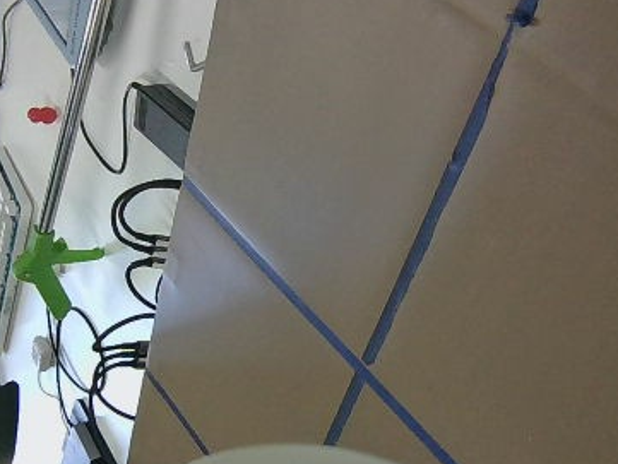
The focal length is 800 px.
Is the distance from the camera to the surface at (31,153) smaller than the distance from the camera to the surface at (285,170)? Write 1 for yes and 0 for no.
0

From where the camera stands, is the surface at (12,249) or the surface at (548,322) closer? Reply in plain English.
Looking at the surface at (12,249) and the surface at (548,322), what sits nearer the lens is the surface at (548,322).

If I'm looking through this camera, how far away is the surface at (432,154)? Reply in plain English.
In camera coordinates, the surface at (432,154) has a depth of 0.465 metres.

